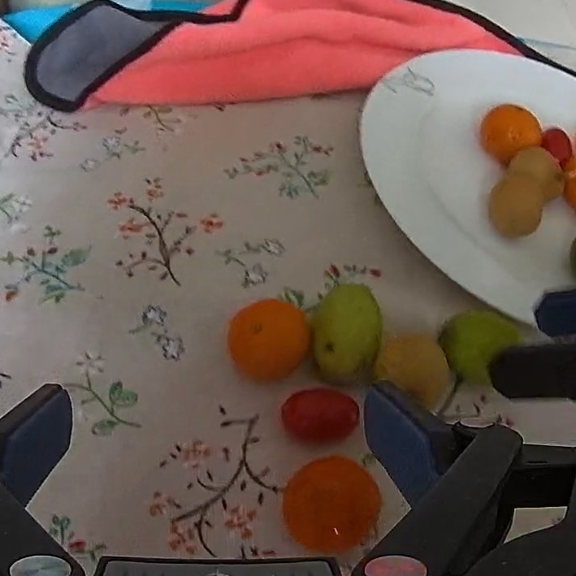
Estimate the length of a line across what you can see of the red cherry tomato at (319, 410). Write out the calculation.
True size ≈ 1.9 cm
Edges: (316, 387), (323, 442)
Size in the image = √((323 − 316)² + (442 − 387)²) = 55 px
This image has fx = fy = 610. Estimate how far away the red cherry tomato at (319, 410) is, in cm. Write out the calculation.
Depth = focal length × true size / size in the image = 610 × 1.9 / 55 = 21.1 cm
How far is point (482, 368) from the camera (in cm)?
20.8
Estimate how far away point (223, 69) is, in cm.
32.0
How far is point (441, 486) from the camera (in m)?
0.080
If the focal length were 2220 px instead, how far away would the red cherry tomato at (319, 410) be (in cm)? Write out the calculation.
Depth = focal length × true size / size in the image = 2220 × 1.9 / 55 = 76.7 cm
